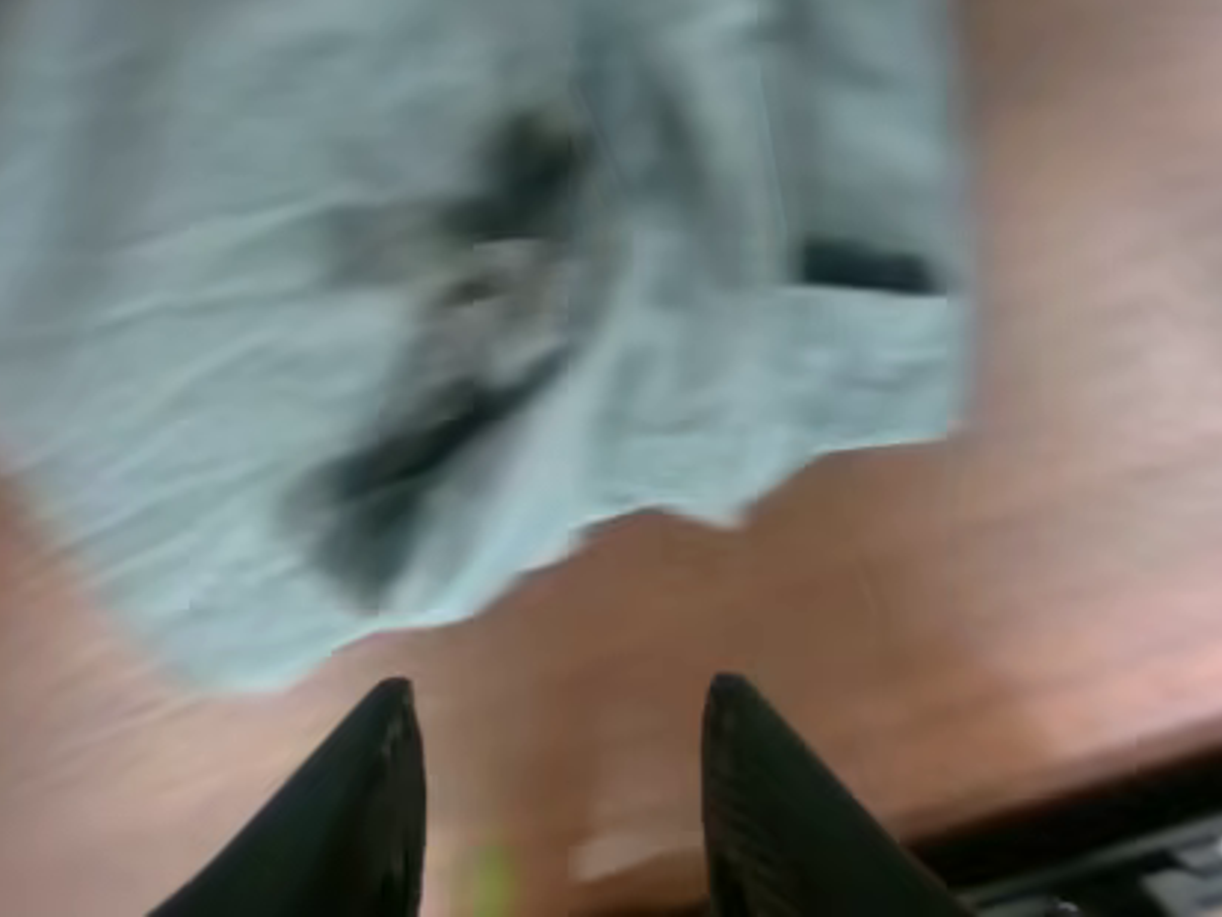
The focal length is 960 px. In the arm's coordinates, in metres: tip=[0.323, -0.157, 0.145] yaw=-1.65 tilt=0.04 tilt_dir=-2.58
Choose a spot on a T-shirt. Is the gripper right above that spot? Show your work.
T-shirt: at (421, 238)
Where the gripper would land: (553, 265)
Error right in the image ≈ -0.027 m
Error up in the image ≈ 0.008 m
Image right, in the arm's axes = (cos(yaw), sin(yaw)) = (cos(-1.65), sin(-1.65)) = (-0.079, -0.997)
Image up, in the arm's axes = (-sin(yaw), cos(yaw)) = (0.997, -0.079)
Move = error right × image right + error up × image up = -0.027 × (-0.079, -0.997) + 0.008 × (0.997, -0.079) = (0.010, 0.026) m
Target = tip + move = (0.323, -0.157) + (0.010, 0.026) = (0.333, -0.131) m
Distance to move = √(0.010² + 0.026²) = 0.028 m
Lined up (within 0.02 m)? 0.028 ≥ 0.02, so no
